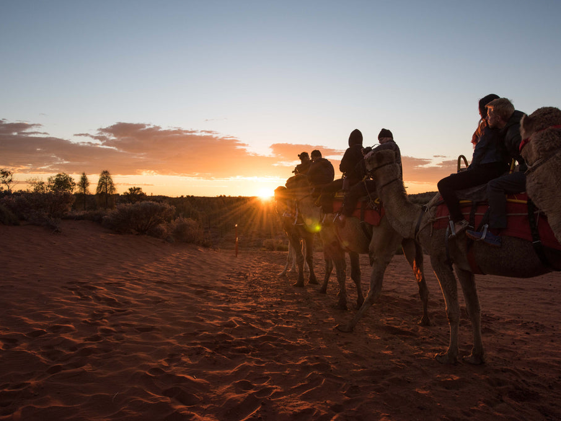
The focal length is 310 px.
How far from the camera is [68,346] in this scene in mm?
4229

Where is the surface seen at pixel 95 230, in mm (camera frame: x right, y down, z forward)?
(-8042, 899, 13955)

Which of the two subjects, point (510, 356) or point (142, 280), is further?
point (142, 280)

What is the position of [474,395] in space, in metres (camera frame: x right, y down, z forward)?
(2.25, 2.14, 3.53)

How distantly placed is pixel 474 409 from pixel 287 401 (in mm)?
1996

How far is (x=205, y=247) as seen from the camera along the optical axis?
61.7 feet

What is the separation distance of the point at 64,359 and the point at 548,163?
578 cm

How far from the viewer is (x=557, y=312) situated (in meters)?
6.64

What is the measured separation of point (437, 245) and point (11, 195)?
55.2ft

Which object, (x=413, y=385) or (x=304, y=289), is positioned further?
(x=304, y=289)

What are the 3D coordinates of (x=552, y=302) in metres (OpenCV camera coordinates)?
(6.62, 2.24, 7.37)

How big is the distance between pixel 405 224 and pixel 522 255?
1616 millimetres

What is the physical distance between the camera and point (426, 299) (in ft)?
19.9

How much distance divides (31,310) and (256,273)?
7.00 m

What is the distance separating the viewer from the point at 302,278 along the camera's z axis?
9168 mm

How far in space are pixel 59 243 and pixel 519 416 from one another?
12.6 meters

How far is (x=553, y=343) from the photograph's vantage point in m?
5.03

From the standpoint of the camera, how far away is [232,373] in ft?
12.8

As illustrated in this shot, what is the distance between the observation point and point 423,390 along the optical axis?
3618 millimetres

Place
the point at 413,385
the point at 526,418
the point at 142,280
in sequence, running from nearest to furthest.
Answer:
the point at 526,418, the point at 413,385, the point at 142,280

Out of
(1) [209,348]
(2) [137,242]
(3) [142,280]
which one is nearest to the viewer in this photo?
(1) [209,348]

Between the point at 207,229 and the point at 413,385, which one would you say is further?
the point at 207,229

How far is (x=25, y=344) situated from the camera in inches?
165
